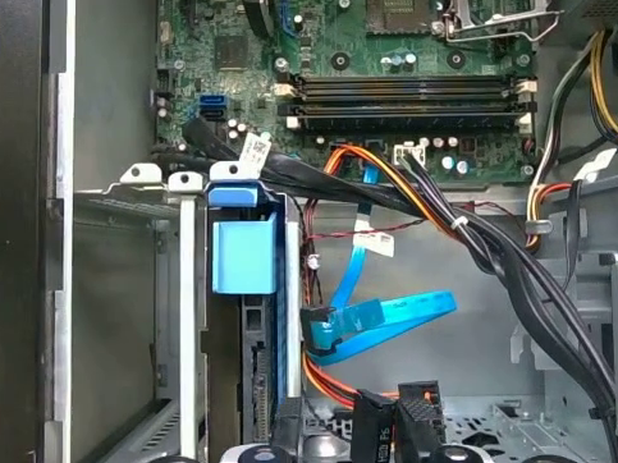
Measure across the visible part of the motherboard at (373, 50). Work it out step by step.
Actual span: about 24.2 cm
Opposite edges: (158, 50), (531, 50)
Span in the image = 531 - 158 = 373 px
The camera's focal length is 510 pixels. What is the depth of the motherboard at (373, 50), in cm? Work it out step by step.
Distance = focal length * actual span / span in the image = 510 * 24.2 / 373 = 33.1 cm
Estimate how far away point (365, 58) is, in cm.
32.9
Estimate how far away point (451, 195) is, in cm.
33.3
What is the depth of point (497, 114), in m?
0.29
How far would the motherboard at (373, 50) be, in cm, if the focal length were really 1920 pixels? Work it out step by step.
Distance = focal length * actual span / span in the image = 1920 * 24.2 / 373 = 124.6 cm
